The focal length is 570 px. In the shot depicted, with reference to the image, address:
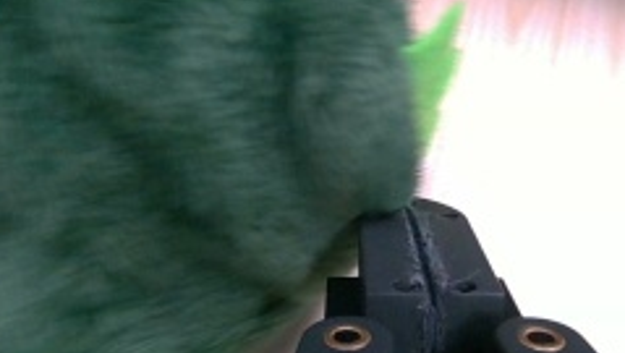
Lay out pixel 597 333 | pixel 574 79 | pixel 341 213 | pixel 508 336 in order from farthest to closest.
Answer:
pixel 574 79 → pixel 597 333 → pixel 341 213 → pixel 508 336

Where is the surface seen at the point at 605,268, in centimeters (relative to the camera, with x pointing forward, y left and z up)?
(15.4, -8.4, -2.6)

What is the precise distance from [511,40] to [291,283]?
0.14 metres

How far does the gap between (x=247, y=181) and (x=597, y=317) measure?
10.4 centimetres

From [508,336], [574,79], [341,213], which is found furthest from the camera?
[574,79]

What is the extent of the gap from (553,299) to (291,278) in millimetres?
88

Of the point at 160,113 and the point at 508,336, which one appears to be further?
the point at 160,113

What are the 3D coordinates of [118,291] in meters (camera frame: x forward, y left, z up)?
(0.112, 0.037, -0.022)

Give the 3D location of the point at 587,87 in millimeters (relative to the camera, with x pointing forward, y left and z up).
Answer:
(193, -96, 31)

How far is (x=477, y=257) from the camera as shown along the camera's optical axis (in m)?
0.08

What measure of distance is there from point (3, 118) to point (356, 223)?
64mm

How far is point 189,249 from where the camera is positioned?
3.81 inches

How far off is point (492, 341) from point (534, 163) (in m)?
0.12

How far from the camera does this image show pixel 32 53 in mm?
104

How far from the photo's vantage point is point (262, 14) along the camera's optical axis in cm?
8.7

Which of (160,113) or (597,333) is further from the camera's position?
(597,333)

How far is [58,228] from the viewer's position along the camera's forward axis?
0.355 ft

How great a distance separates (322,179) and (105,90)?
42 mm

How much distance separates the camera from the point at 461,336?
0.247 ft

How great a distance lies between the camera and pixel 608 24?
213 millimetres

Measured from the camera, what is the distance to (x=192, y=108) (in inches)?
4.03

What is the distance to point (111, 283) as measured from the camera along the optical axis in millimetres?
112
